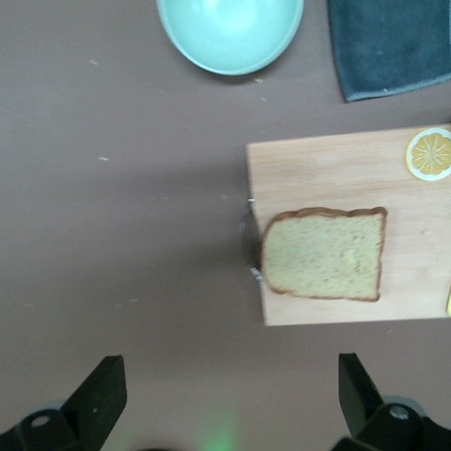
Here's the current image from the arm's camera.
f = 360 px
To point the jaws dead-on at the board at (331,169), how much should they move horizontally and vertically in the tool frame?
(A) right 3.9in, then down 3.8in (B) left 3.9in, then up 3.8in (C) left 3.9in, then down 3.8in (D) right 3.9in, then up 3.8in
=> D
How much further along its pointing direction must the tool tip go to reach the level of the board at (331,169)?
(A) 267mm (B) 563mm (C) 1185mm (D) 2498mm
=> A
